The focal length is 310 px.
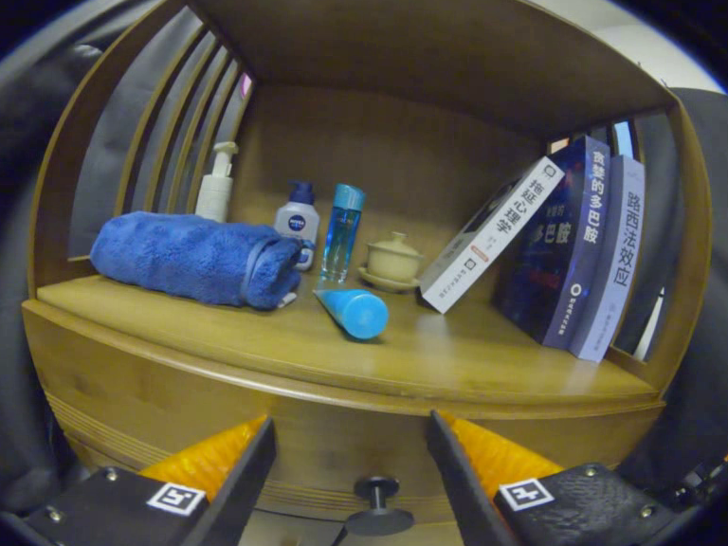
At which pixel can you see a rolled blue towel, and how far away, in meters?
(195, 258), 0.197 meters

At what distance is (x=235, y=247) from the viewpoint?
211 millimetres

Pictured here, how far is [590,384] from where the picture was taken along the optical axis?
181 millimetres

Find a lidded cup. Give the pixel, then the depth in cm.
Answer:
(392, 262), 37.9 cm

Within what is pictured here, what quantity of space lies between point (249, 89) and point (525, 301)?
0.568 metres

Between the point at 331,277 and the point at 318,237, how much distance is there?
0.085 m

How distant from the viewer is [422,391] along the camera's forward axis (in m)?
0.151

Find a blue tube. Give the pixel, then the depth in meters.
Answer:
(355,313), 0.192 meters

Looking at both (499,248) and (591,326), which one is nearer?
(591,326)

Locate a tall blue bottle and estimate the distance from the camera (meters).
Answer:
(342, 232), 0.395 meters

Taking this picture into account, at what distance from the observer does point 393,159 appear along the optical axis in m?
0.467

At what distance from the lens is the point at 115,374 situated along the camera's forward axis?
0.127 metres

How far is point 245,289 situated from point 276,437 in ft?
0.387

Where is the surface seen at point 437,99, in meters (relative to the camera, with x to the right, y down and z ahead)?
(0.123, -0.337, 0.432)

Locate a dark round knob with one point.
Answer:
(378, 503)

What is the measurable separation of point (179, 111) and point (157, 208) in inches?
5.25

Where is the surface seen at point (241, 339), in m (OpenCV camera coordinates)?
(-0.070, 0.043, 0.163)

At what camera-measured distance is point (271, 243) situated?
24.6 centimetres

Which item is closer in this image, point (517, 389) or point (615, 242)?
point (517, 389)

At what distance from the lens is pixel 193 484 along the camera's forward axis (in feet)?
0.218

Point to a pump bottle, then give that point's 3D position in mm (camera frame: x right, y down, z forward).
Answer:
[215,187], at (-196, -137, 370)

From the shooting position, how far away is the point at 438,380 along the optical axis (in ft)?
0.530

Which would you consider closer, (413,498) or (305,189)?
(413,498)
